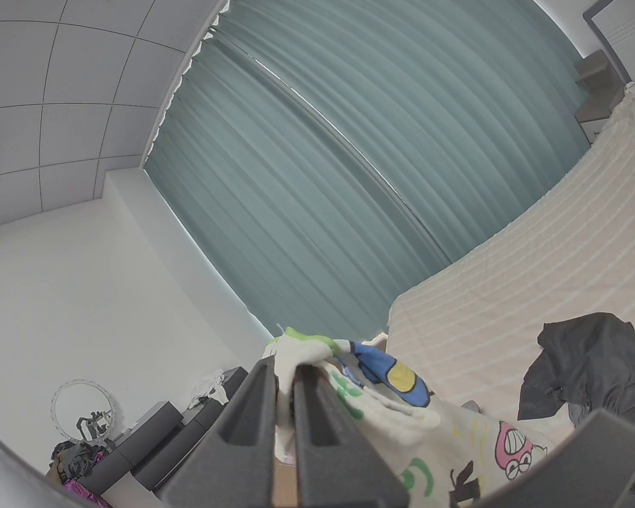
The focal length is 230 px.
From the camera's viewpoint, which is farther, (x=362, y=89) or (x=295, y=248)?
(x=295, y=248)

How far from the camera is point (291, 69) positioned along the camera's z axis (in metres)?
1.261

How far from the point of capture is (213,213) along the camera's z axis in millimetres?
1912

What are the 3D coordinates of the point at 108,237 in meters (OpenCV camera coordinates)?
(-2.117, -0.140, 1.704)

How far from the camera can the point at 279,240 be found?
5.846 ft

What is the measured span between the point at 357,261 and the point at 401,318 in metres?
0.615

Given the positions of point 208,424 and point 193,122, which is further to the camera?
point 193,122

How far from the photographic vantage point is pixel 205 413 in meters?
1.344

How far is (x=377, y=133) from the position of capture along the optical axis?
128.5cm

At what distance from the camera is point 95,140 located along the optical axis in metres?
1.284

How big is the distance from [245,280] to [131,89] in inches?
80.49

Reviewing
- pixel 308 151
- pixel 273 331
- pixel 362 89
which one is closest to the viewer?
pixel 362 89

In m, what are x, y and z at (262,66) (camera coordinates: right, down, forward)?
(-0.353, -1.368, 1.307)

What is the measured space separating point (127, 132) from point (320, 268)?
2262 millimetres

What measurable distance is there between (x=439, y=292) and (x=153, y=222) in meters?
2.383

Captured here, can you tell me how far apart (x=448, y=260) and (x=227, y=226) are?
1751mm

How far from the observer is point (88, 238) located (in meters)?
1.539

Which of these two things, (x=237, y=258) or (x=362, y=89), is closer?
(x=362, y=89)

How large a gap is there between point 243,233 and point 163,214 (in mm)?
986

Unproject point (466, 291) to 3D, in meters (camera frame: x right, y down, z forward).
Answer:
(0.623, 0.159, 0.874)

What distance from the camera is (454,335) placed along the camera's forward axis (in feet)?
2.405

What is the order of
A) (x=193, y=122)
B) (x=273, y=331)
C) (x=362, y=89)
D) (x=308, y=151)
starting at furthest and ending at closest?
(x=273, y=331) > (x=193, y=122) > (x=308, y=151) > (x=362, y=89)

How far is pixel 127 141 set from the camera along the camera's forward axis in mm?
1624
